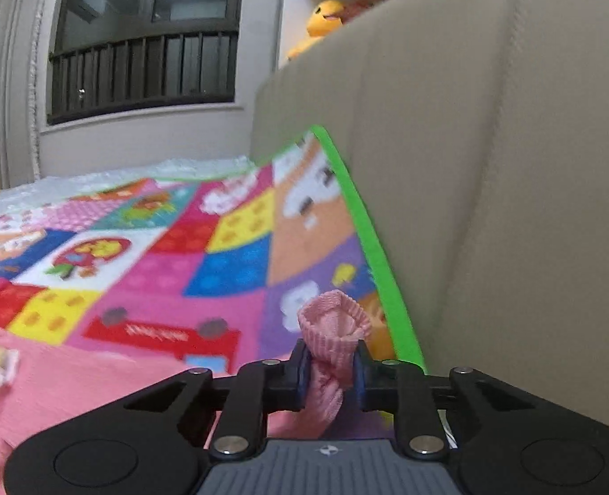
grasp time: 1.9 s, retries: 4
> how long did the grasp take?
1.9 s
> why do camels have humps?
Camels store fat in their humps, which they can use for energy when food is scarce.
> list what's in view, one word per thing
gripper, fabric, mat, upholstery, window, railing, toy
> Would you say the spot at (x=103, y=271) or the beige sofa seen at (x=525, y=189) is farther from the camera?
the spot at (x=103, y=271)
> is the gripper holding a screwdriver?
no
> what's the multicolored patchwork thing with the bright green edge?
a padded play mat
> depth from camera for the spot at (x=271, y=237)
366 mm
> In terms of distance from the camera, by what margin does the spot at (x=311, y=7) exceed the spot at (x=226, y=318)?
836 mm
> How far do you reckon the spot at (x=271, y=237) is from the spot at (x=598, y=313)?
317 mm
